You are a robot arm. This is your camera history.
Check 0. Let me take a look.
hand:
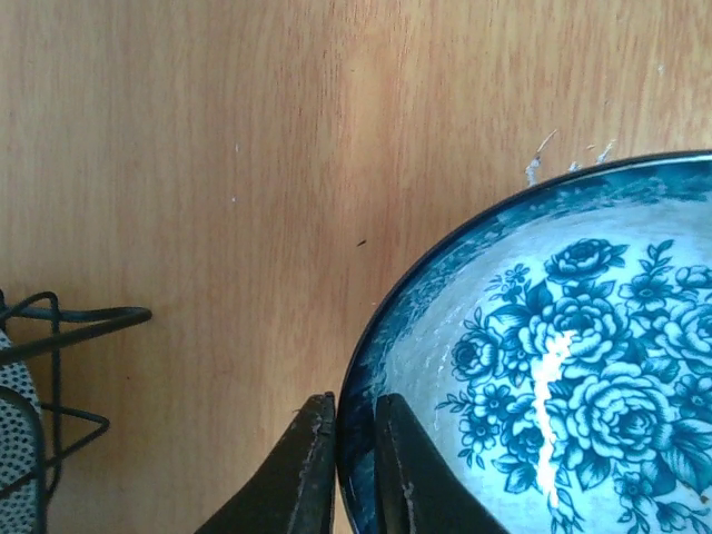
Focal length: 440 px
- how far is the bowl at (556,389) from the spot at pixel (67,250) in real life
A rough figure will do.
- 197 mm
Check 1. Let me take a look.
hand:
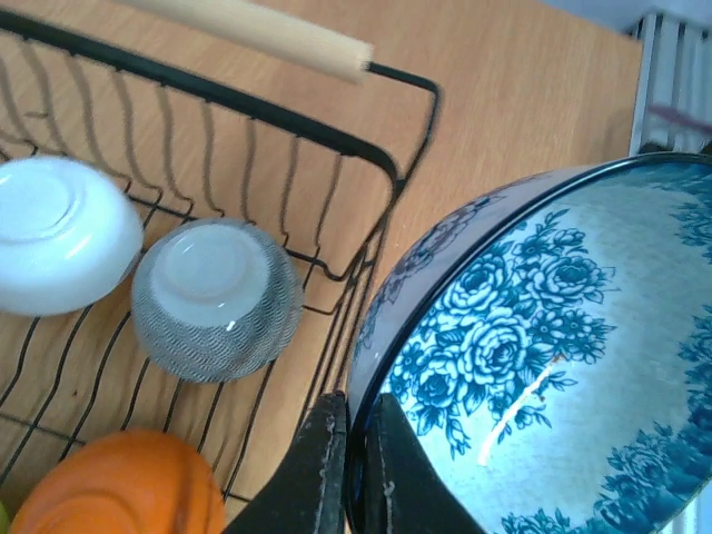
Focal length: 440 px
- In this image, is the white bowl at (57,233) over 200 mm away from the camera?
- yes
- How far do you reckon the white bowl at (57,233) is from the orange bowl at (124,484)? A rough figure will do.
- 151 mm
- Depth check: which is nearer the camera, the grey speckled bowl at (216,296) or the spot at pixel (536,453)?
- the spot at pixel (536,453)
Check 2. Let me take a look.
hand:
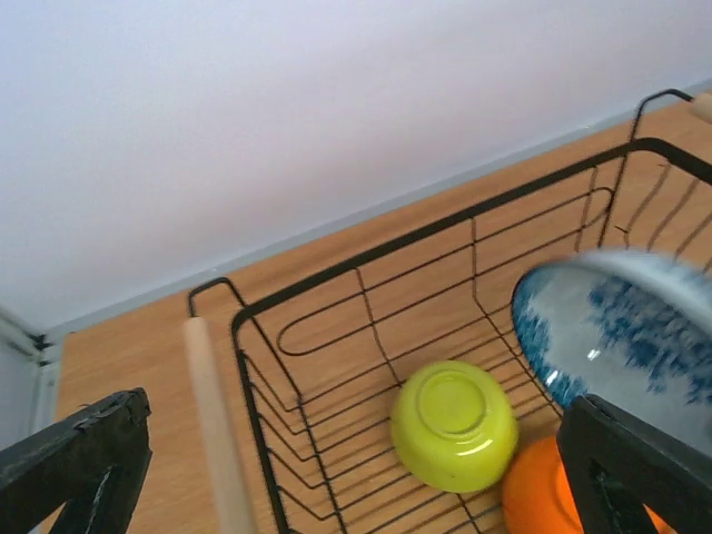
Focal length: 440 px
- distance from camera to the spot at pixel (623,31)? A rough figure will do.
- 576 mm
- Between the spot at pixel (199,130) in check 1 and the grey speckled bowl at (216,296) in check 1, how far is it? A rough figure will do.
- 203 mm
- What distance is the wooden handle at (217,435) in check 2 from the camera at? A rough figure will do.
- 246 mm
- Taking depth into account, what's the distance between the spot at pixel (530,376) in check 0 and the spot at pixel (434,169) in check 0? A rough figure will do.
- 75 mm
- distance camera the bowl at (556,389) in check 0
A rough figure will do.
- 115 mm
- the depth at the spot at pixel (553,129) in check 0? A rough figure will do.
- 143 mm
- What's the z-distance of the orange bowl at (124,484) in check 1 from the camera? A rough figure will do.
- 224 mm
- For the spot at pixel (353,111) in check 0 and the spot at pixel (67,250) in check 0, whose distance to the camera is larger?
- the spot at pixel (67,250) in check 0
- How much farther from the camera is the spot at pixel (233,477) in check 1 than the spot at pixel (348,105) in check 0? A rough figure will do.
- 140 mm
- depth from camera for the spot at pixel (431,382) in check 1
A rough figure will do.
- 132 mm
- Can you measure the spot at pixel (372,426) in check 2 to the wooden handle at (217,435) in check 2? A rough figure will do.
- 217 mm
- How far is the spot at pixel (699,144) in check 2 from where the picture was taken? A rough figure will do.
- 598 mm
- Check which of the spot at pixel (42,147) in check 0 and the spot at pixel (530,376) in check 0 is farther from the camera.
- the spot at pixel (42,147) in check 0
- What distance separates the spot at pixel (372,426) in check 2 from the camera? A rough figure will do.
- 430 mm
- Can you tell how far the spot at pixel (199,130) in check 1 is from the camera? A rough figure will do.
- 391 mm
